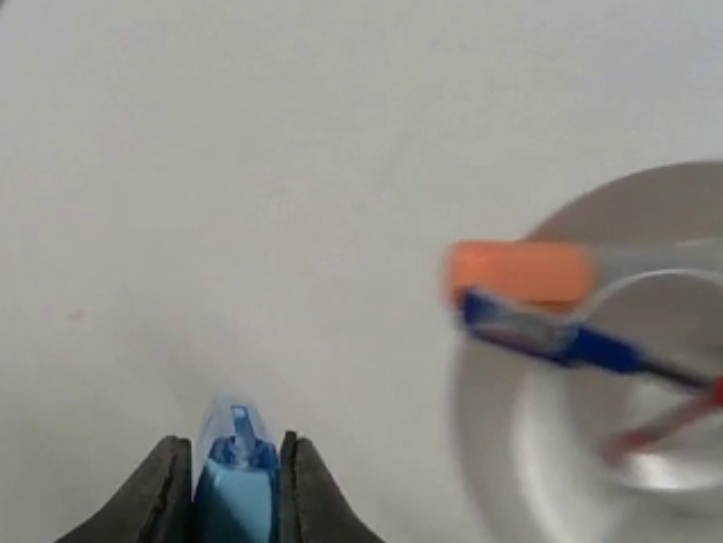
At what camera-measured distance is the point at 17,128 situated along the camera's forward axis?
0.614 metres

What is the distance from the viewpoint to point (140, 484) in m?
0.114

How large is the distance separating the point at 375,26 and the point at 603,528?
28.0 cm

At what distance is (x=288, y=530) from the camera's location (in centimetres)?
10.5

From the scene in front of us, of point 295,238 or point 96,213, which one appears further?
point 96,213

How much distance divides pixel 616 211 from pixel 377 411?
16.1 centimetres

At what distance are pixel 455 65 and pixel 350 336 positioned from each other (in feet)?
0.471

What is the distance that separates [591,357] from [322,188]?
0.792 feet

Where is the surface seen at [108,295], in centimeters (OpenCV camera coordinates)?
(-15.2, 1.4, 52.6)

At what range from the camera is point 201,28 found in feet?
1.812

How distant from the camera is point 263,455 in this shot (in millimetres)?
140

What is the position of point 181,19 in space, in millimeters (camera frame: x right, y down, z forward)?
(-113, -156, 564)

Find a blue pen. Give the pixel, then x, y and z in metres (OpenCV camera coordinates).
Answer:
(573,343), at (0.059, 0.020, 0.254)

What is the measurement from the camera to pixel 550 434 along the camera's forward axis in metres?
0.379

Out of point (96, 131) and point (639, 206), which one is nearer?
point (639, 206)

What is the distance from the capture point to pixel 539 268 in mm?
295

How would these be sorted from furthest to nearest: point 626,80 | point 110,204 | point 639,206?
point 110,204 > point 626,80 > point 639,206

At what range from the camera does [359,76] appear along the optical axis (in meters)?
0.484
